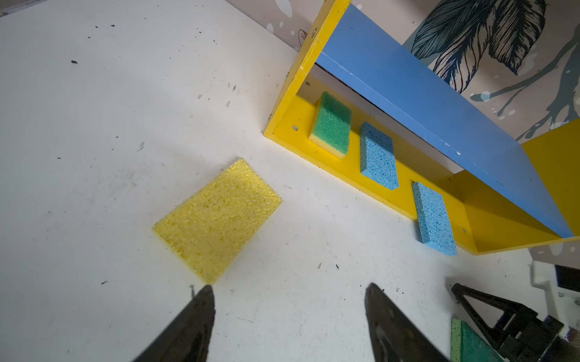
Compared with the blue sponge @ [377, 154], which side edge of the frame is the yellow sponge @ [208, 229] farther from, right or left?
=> right
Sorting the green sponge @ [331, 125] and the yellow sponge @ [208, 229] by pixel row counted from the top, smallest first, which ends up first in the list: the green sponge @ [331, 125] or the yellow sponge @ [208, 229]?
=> the green sponge
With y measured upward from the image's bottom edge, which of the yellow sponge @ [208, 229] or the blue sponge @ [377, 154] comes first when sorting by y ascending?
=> the yellow sponge
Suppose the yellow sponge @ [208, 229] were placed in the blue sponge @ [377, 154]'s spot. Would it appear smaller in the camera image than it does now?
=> yes
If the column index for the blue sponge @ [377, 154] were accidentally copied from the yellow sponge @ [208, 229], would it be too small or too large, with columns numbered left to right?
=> too small
